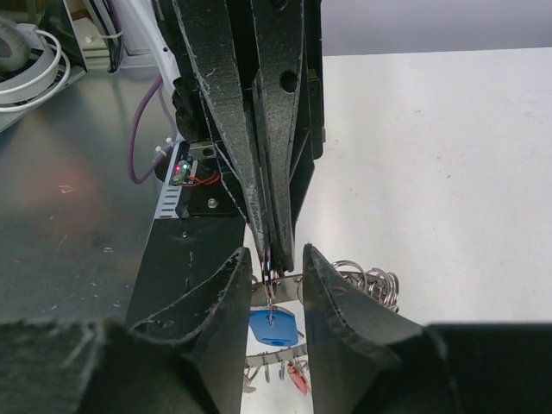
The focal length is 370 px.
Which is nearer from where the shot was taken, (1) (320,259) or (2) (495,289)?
(1) (320,259)

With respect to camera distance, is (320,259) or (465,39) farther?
(465,39)

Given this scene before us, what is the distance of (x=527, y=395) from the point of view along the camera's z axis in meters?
0.029

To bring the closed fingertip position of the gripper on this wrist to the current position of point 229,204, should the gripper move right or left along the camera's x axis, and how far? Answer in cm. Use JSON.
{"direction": "left", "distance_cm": 6.2}

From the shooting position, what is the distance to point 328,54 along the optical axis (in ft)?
2.467

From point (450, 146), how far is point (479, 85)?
0.514 feet

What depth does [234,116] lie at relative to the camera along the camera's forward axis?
156 mm

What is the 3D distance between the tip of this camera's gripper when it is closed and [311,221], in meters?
0.332

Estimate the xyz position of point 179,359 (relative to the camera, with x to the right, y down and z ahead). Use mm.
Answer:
(-11, 18, 44)

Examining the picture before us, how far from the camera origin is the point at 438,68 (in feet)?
2.097

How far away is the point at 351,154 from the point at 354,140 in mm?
31

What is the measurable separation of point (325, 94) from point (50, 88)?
48.3cm

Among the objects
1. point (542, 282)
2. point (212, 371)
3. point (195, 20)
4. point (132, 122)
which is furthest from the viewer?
point (132, 122)

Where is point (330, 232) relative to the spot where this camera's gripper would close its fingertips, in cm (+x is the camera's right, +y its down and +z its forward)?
(6.8, 1.3, 31.7)

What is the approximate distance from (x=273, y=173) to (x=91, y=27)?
70.6cm

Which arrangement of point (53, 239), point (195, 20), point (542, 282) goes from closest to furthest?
1. point (195, 20)
2. point (542, 282)
3. point (53, 239)

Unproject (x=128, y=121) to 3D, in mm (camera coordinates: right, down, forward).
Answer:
(-247, -144, 625)

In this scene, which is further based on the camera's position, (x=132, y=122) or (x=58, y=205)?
(x=132, y=122)

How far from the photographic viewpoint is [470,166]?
50.8 centimetres

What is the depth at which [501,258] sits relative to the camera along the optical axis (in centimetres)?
42.6

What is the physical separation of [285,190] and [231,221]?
0.335 m

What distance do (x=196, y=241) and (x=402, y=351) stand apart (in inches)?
17.94

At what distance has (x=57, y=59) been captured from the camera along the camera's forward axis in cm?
63.9

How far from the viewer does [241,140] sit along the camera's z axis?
6.19 inches

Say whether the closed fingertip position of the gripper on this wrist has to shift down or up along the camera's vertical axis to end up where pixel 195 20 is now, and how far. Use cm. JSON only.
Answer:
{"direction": "up", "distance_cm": 9.3}

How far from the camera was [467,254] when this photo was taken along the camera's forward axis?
1.419ft

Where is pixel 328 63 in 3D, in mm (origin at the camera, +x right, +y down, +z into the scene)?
(94, -259, 672)
